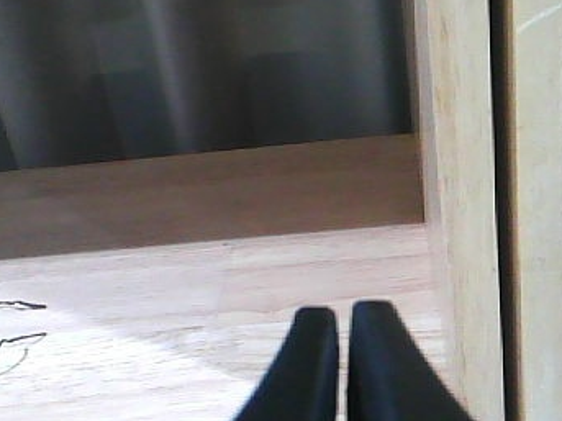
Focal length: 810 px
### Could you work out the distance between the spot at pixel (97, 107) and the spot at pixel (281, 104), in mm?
147 millimetres

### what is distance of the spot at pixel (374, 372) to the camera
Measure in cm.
9.5 centimetres

